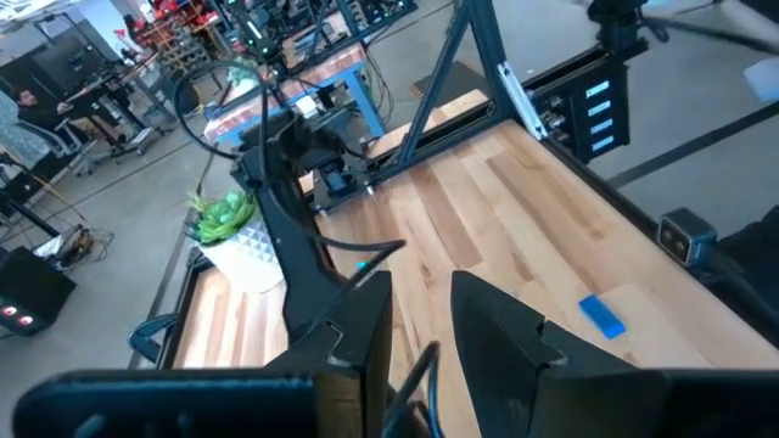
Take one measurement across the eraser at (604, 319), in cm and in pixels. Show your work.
Real size ≈ 4.9 cm
Opposite edges: (584, 299), (618, 333)
Apparent size = √((618 − 584)² + (333 − 299)²) = 48 px
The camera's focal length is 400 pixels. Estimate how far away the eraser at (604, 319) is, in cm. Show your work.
Depth = focal length × real size / apparent size = 400 × 4.9 / 48 = 40.8 cm
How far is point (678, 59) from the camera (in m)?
2.16
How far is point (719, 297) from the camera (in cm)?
38.8
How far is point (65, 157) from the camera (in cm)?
496.6
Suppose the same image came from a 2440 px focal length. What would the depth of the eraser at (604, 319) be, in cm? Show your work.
Depth = focal length × real size / apparent size = 2440 × 4.9 / 48 = 249.1 cm
